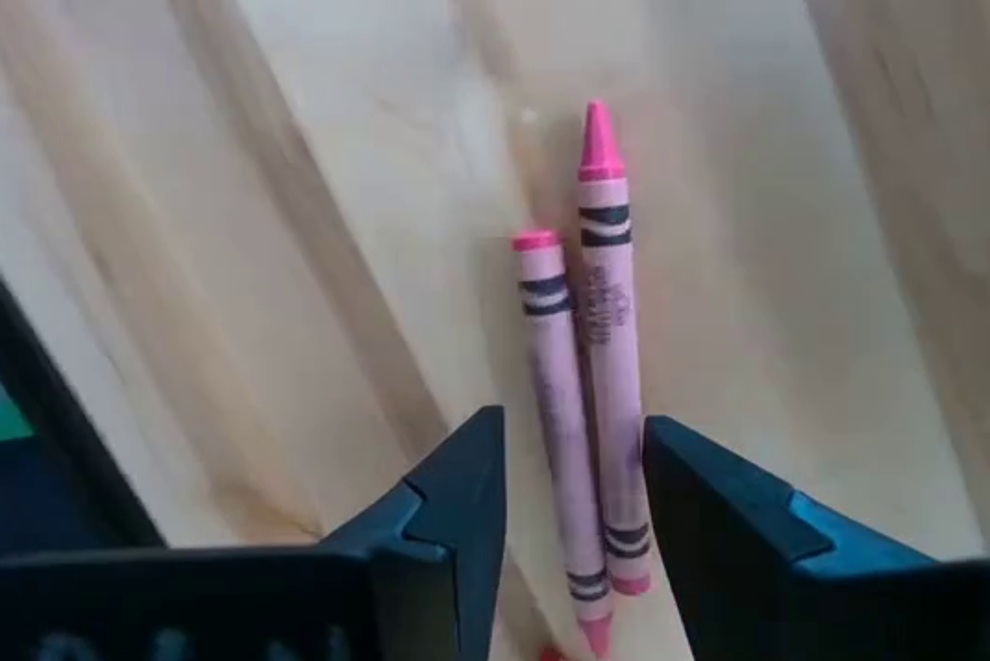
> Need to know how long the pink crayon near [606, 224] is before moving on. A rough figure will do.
I'd guess 10 centimeters.
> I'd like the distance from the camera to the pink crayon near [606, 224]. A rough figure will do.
Estimated at 10 centimeters.
